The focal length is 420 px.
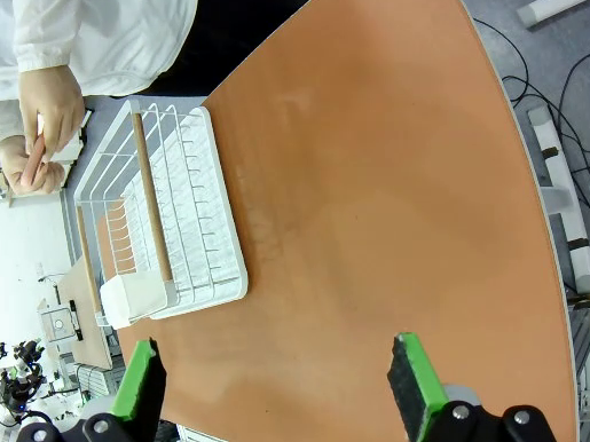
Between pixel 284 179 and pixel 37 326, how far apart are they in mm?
4878

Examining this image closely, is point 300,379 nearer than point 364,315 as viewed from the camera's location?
No

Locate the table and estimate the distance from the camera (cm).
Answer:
(376, 229), 43.9 cm

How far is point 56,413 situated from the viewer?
2267 mm

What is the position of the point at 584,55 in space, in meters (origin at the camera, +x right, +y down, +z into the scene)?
(0.837, -0.494, 0.919)

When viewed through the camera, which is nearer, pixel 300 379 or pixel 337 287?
pixel 337 287

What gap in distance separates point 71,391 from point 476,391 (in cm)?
388.5

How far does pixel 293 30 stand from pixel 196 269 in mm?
441

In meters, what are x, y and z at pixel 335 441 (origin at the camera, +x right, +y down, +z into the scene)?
(0.056, 0.296, 0.502)

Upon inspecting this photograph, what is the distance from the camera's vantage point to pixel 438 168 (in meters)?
0.38

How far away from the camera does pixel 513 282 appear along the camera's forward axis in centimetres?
32.9

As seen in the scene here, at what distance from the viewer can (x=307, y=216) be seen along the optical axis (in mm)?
513

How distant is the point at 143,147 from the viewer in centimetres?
53.5

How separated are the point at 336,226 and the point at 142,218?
584 millimetres

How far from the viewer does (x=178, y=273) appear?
0.76 metres

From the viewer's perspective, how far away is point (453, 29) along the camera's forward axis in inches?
13.75

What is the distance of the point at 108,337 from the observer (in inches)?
72.80

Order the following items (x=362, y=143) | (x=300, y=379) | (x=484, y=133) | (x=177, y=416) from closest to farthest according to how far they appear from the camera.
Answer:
(x=484, y=133), (x=362, y=143), (x=300, y=379), (x=177, y=416)
